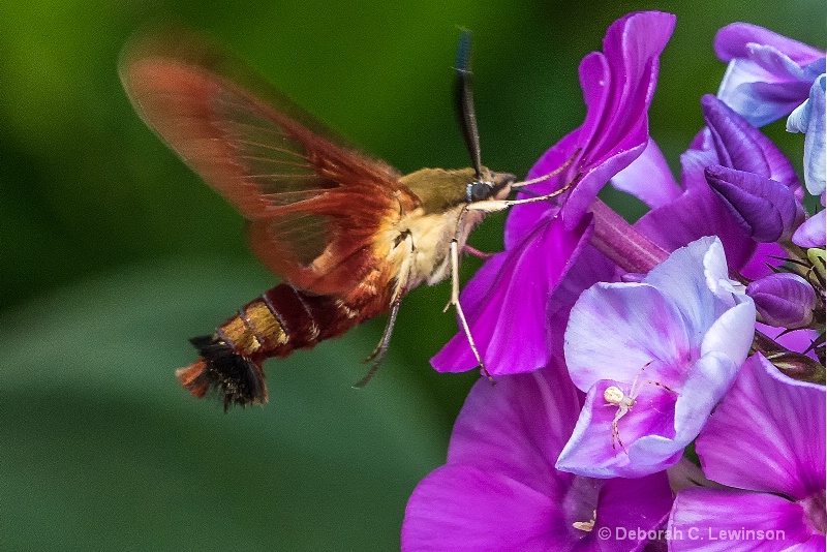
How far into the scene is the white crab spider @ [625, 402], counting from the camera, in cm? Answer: 11.8 cm
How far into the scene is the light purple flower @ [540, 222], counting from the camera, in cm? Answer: 14.0 cm
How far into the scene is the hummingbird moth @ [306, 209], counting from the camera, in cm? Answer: 13.7 cm
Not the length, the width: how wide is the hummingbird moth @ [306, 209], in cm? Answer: 4.2 cm
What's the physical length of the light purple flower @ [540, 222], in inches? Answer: 1.4 in
